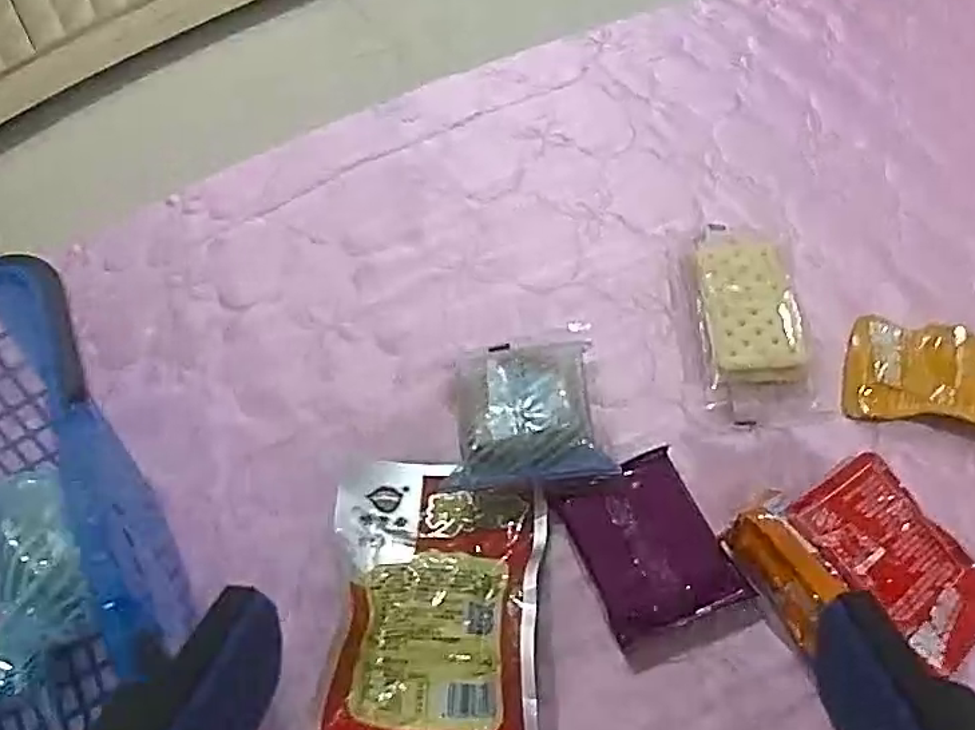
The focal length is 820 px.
If you kept only the pixel columns with index below width / 2, would the part of the pink cloth at 865,119 still be visible? Answer in JSON.
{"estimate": "no"}

Moving sideways, through which edge could the yellow pouch at 931,369 leave the frame only after the longer trip: right or left? Answer in JSON.
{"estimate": "left"}

Which way should the wrist shift in the image, left or right, to go from hovering above the big red-and-yellow pouch at 435,634 to hovering above the red sachet at 899,554? Answer in JSON.
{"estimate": "right"}

With the camera turning rightward, would whatever is at the centre of the current view leave the shot later or earlier than the cracker pack? Answer in JSON.
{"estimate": "earlier"}

Measured horizontally, which is nearer the right border of the photo: the red sachet at 899,554 or the big red-and-yellow pouch at 435,634? Answer in JSON.
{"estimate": "the red sachet"}

